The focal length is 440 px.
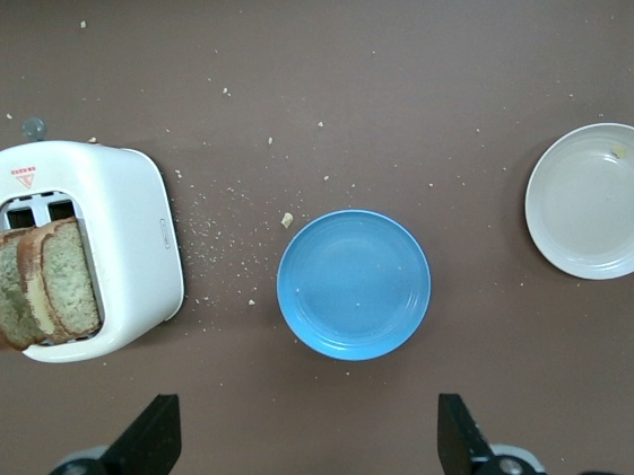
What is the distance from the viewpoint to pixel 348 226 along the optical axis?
56.8 centimetres

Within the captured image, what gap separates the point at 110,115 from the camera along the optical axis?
1.921 feet

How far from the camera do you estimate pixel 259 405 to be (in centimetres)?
61.3

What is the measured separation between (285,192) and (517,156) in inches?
12.07

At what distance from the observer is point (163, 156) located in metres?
0.59

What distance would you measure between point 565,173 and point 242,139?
1.369ft

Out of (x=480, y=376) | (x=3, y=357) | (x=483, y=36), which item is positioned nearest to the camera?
(x=483, y=36)

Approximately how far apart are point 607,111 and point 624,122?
0.03 meters

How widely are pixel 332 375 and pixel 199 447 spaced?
0.717 feet

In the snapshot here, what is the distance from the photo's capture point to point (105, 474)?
10.7 centimetres

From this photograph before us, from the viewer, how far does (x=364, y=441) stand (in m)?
0.61

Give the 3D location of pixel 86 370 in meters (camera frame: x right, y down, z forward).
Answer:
(-0.322, 0.187, 0.624)

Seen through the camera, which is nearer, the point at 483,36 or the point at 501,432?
the point at 483,36

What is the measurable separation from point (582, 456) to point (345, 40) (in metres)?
0.66

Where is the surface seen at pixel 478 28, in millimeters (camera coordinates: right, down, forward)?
(206, -267, 545)

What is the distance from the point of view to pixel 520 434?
59.4 cm

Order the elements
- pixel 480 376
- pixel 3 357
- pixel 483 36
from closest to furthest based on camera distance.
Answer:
pixel 483 36 < pixel 480 376 < pixel 3 357

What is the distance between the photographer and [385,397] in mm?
600

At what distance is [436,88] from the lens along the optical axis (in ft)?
1.82

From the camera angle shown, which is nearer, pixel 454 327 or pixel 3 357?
pixel 454 327

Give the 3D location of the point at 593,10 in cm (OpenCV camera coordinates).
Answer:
(35.1, -28.8, 53.4)

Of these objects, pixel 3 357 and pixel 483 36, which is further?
pixel 3 357

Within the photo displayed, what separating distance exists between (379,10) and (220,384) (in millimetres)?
541
